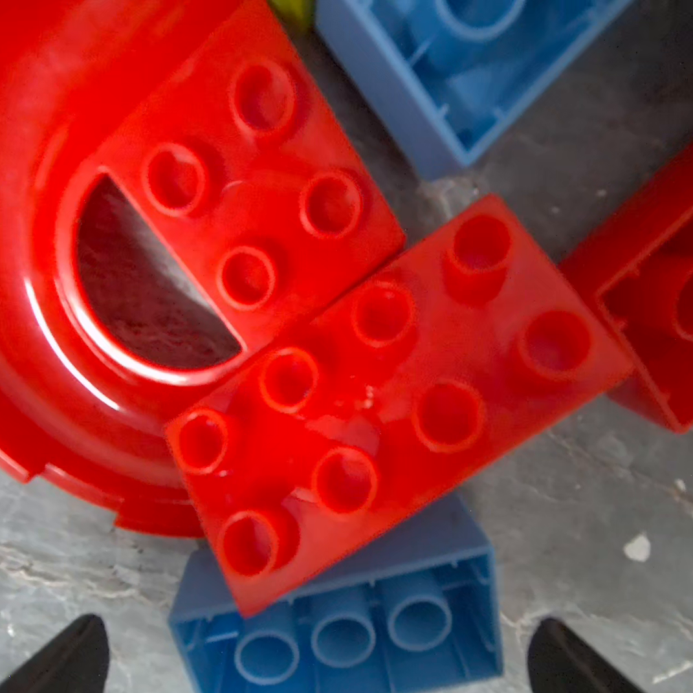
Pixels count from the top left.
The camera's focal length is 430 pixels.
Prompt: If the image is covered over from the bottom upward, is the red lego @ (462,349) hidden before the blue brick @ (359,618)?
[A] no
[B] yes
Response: A

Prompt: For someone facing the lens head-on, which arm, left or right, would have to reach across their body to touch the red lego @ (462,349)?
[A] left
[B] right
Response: B

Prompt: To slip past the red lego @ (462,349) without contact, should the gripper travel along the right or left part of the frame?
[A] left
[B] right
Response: A

